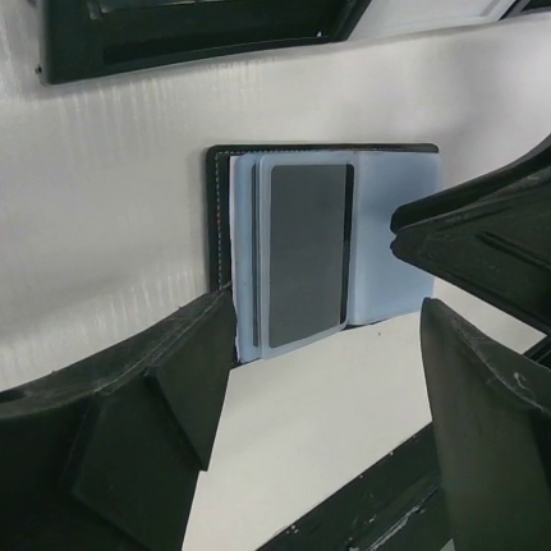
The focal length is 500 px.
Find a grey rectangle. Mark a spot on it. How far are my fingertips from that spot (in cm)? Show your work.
Where the fingertips would meet: at (325, 303), depth ≈ 15.0 cm
Grey rectangle: at (311, 198), depth ≈ 23.8 cm
Forward = object depth − fingertip depth = 23.8 − 15.0 = 8.8 cm
Right of the fingertips ≈ -0.9 cm
Down from the fingertips ≈ -4.0 cm
Total distance = √(forward² + right² + down²) = √(8.8² + (-0.9)² + (-4.0)²) = 9.7 cm
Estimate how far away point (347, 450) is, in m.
0.312
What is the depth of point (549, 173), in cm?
20.3
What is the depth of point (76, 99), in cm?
17.2
